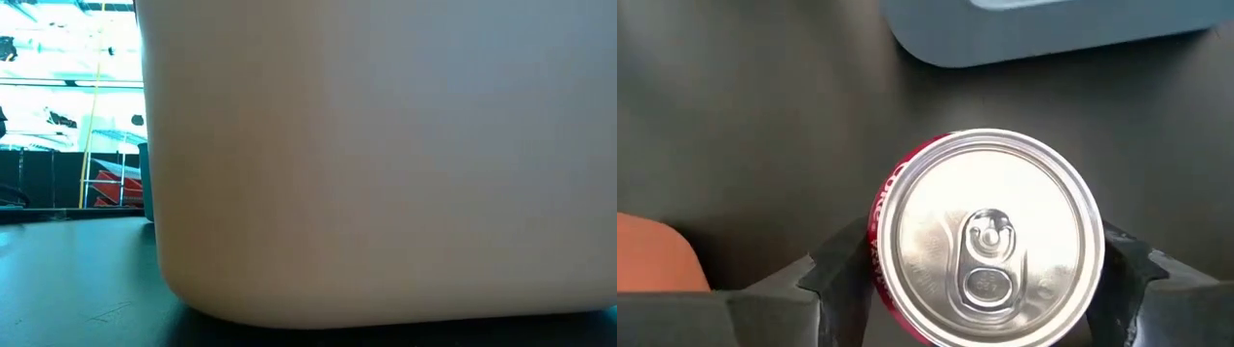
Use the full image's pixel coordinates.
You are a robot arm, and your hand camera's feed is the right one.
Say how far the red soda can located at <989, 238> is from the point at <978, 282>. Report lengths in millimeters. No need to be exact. 10 mm
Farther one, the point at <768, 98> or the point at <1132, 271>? the point at <768, 98>
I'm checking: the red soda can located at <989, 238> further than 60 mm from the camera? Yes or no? yes
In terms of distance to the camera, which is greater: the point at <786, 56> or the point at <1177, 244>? the point at <786, 56>
